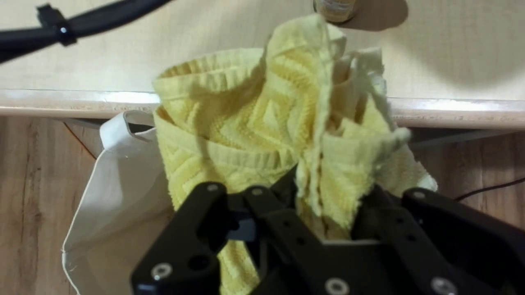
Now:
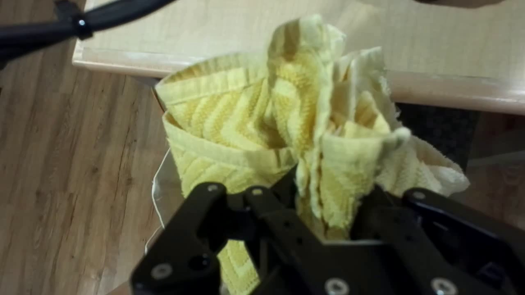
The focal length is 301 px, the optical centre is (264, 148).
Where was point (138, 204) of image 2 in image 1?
[54, 241]
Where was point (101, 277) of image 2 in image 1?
out of view
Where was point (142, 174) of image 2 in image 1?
[54, 207]
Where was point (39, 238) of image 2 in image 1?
out of view
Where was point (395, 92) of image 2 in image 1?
hidden
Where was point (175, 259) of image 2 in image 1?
on the gripper
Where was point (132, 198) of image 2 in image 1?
[44, 236]
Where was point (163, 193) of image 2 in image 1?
[77, 259]
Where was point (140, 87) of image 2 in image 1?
hidden
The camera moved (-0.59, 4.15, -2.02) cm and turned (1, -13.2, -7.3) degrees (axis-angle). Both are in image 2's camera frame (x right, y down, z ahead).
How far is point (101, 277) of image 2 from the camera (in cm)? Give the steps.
Match in image 1: out of view, so can't triangulate
Depth by eye ≈ 123.3 cm
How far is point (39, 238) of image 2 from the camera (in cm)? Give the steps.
Match in image 1: out of view, so can't triangulate
Depth by eye ≈ 132.6 cm
